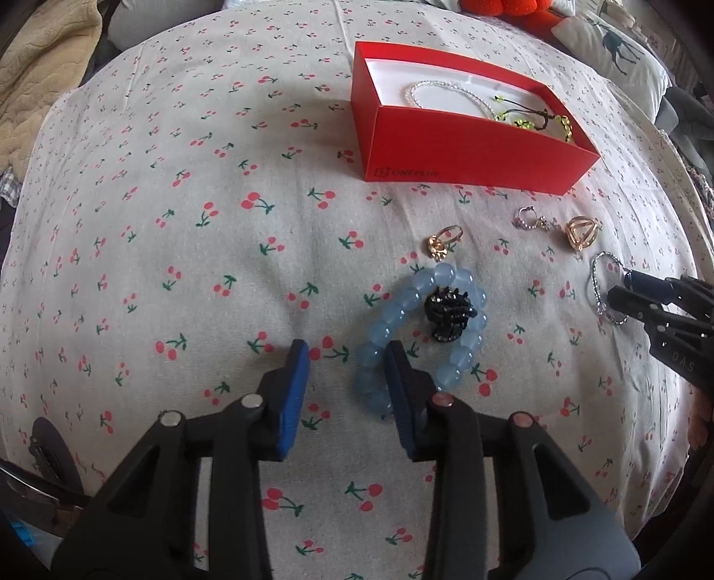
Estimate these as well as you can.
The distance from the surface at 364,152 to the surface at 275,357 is 4.9 in.
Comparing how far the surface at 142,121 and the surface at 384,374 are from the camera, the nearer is the surface at 384,374.
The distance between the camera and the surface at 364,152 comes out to 6.0 in.
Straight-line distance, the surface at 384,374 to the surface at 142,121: 12.3 in.
